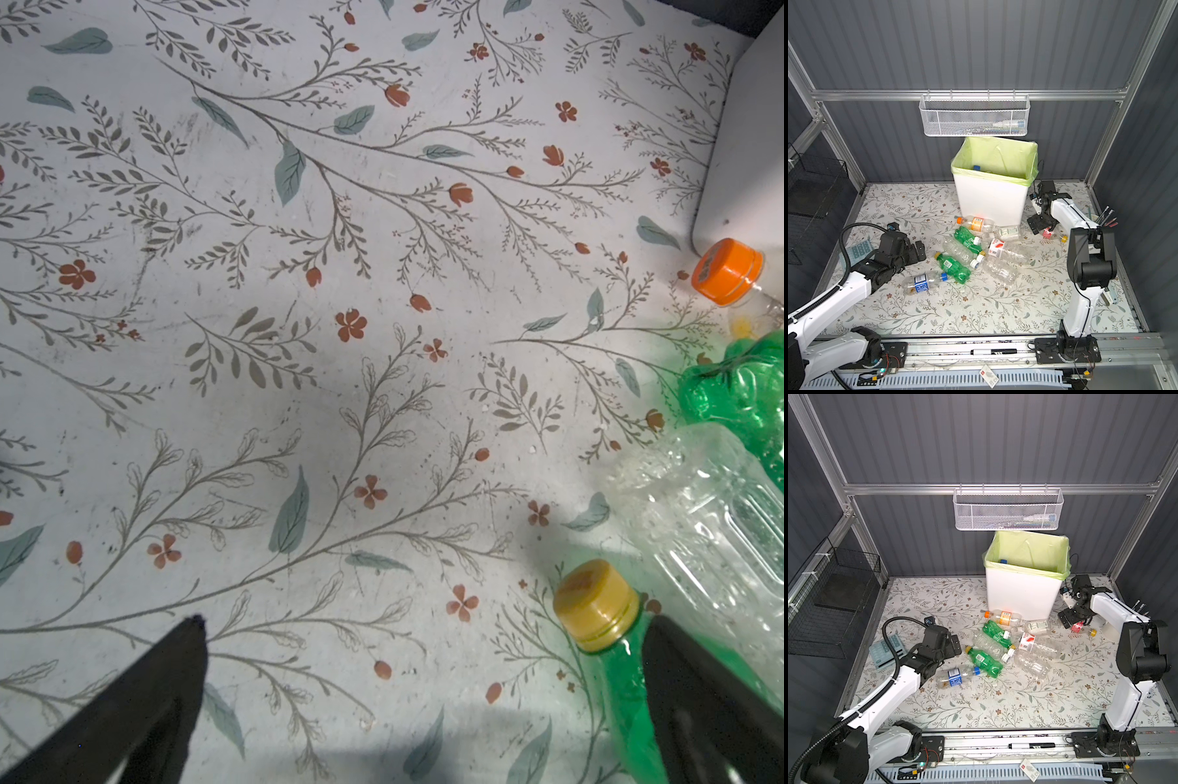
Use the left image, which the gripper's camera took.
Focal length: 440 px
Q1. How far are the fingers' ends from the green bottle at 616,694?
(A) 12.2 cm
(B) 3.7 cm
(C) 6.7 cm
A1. (A) 12.2 cm

